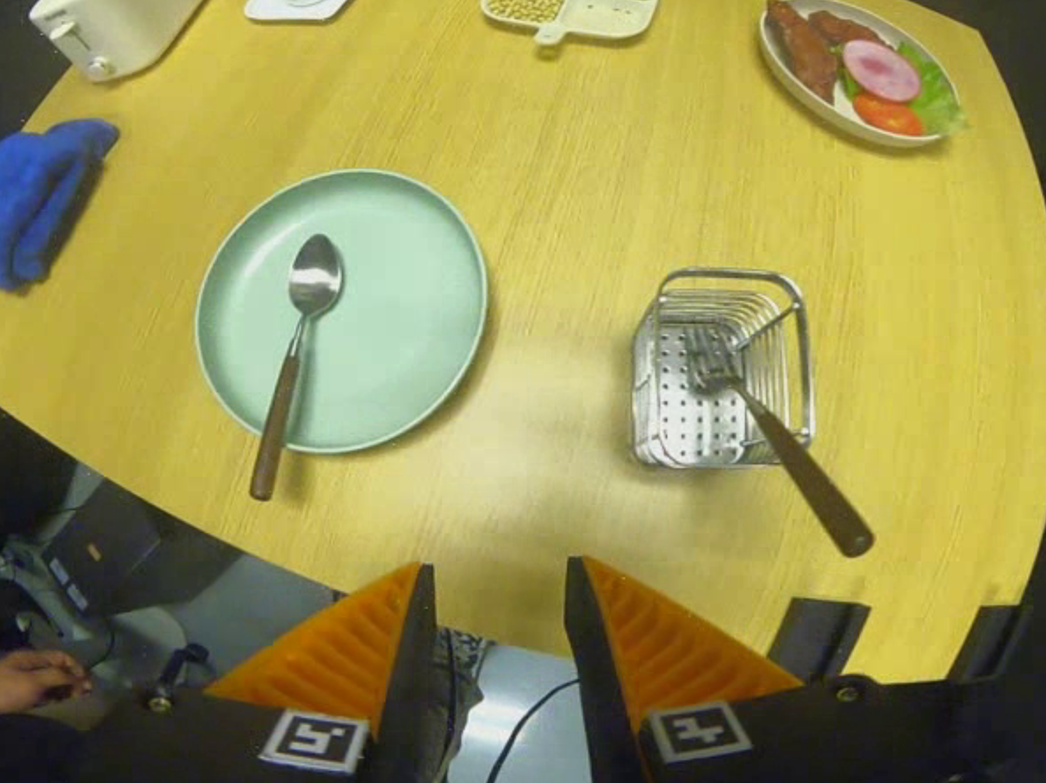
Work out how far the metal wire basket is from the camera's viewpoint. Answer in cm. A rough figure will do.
Around 33 centimetres

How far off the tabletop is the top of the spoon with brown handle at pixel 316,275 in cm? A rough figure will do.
Around 5 centimetres

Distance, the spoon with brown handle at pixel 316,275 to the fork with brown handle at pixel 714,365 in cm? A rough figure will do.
Around 27 centimetres

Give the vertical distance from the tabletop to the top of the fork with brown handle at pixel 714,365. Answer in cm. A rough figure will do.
Around 16 centimetres

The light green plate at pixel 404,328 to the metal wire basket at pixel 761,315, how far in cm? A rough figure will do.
Around 23 centimetres

